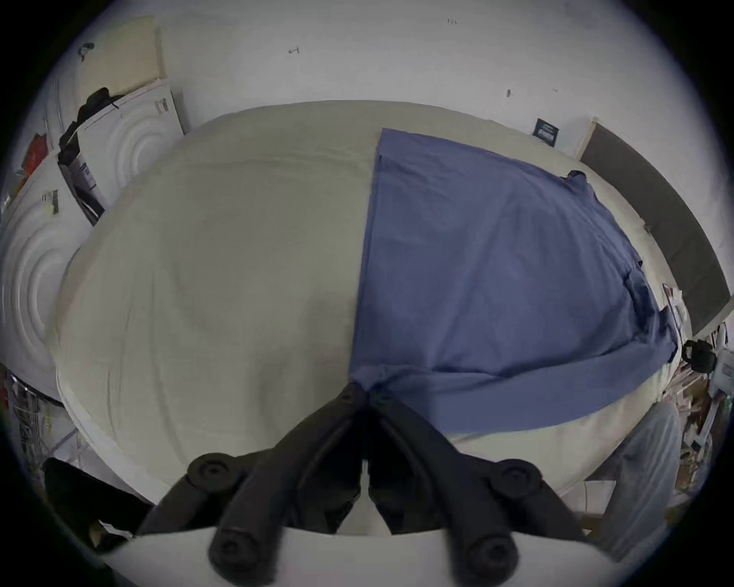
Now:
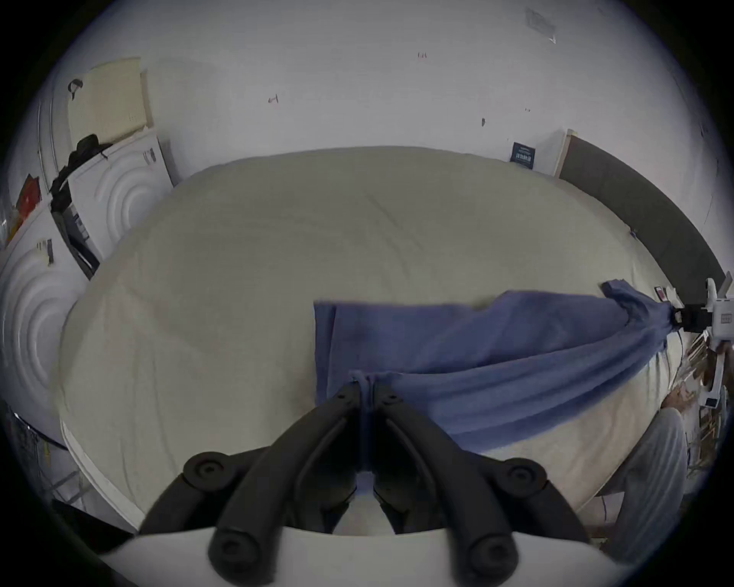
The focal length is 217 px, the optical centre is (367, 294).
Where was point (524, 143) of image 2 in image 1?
[548, 121]
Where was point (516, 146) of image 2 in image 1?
[540, 122]
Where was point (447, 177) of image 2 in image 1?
[466, 135]
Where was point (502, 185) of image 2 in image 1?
[521, 151]
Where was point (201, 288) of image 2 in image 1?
[210, 208]
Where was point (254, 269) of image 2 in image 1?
[267, 190]
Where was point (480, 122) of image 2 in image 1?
[505, 92]
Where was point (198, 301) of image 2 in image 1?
[206, 219]
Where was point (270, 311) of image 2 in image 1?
[280, 223]
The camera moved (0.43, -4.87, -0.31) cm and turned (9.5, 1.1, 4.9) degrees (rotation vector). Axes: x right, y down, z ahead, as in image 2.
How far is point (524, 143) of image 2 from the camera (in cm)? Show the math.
In image 1: (548, 121)
Lens distortion: too large to triangulate
Estimated depth ≈ 78.0 cm
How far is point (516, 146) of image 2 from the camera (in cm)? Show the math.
In image 1: (540, 122)
Lens distortion: too large to triangulate
Estimated depth ≈ 80.3 cm
